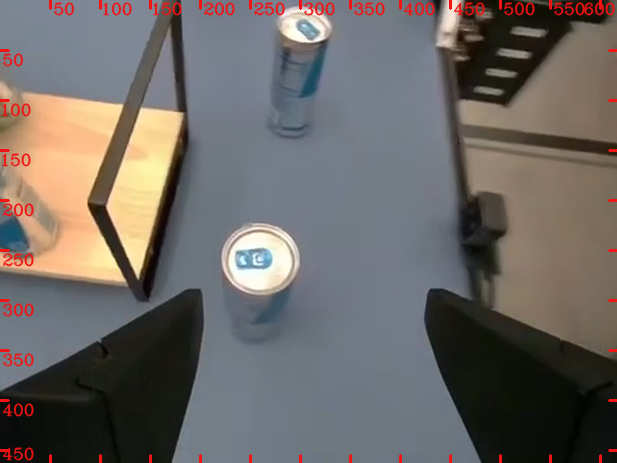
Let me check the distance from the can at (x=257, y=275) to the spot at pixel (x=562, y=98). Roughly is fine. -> About 218 centimetres apart.
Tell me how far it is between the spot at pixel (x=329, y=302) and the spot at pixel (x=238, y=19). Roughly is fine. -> Around 46 centimetres.
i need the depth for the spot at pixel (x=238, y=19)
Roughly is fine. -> Close to 64 centimetres.
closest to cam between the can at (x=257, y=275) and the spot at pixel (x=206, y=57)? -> The can at (x=257, y=275).
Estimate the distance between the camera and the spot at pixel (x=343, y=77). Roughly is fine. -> Its depth is about 62 centimetres.
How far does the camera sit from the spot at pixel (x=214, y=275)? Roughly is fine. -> It's roughly 45 centimetres from the lens.
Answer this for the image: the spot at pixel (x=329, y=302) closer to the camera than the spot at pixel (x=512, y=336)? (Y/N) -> N
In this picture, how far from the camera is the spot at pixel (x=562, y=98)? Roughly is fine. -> I'd say 201 centimetres.
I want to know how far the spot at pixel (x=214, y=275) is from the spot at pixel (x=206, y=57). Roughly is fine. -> It's about 34 centimetres.
